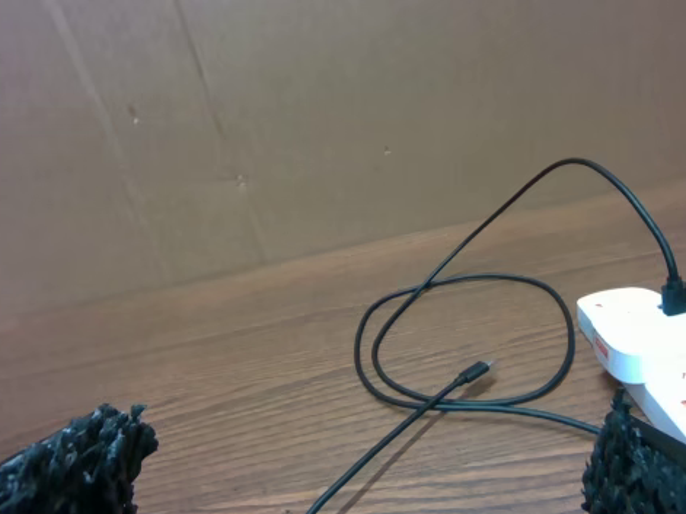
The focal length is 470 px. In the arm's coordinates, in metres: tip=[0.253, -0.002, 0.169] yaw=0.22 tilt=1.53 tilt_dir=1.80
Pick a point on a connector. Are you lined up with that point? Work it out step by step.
Connector: pixel (676, 286)
Spot straight below the gripper: below the image
Gap right in the image ≈ 0.162 m
Gap up in the image ≈ 0.176 m
Image right, in the arm's axes = (cos(yaw), sin(yaw)) = (cos(0.22), sin(0.22)) = (0.976, 0.218)
Image up, in the arm's axes = (-sin(yaw), cos(yaw)) = (-0.218, 0.976)
Move = gap right × image right + gap up × image up = 0.162 × (0.976, 0.218) + 0.176 × (-0.218, 0.976) = (0.120, 0.207) m
Target = tip + move = (0.253, -0.002) + (0.120, 0.207) = (0.373, 0.205) m
Distance to move = √(0.120² + 0.207²) = 0.239 m
Lined up (within 0.02 m)? 0.239 ≥ 0.02, so no
